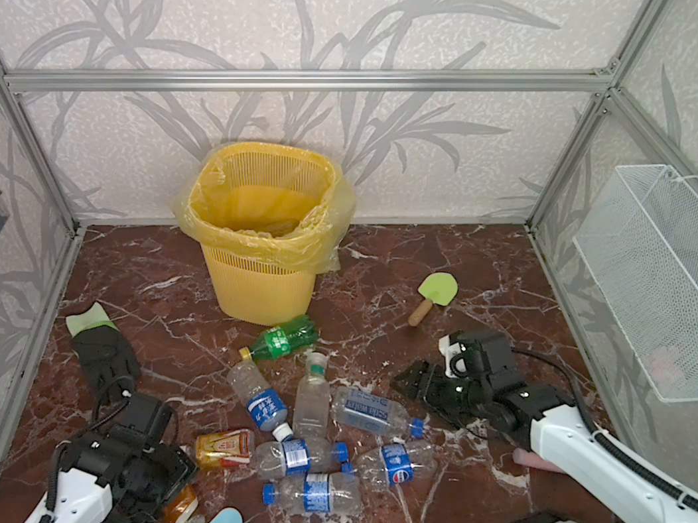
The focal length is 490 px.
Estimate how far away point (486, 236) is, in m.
1.225
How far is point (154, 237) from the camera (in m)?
1.212
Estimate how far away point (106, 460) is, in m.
0.572
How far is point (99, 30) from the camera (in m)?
0.910
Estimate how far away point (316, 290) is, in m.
1.111
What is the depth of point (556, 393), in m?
0.617
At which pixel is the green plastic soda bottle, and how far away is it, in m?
(300, 333), 0.973 m
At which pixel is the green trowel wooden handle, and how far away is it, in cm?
(441, 288), 110.7 cm
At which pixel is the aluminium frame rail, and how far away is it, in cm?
(17, 81), 96.1 cm
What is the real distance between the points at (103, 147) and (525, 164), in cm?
98.7
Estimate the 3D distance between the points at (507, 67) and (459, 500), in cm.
82.3
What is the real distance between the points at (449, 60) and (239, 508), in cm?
91.6
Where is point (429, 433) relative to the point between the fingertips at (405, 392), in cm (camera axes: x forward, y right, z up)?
3.6, 5.3, -8.5
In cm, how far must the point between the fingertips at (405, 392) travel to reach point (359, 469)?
15.3
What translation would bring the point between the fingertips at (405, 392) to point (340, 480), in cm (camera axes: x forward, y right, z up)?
-3.3, -11.9, -14.0
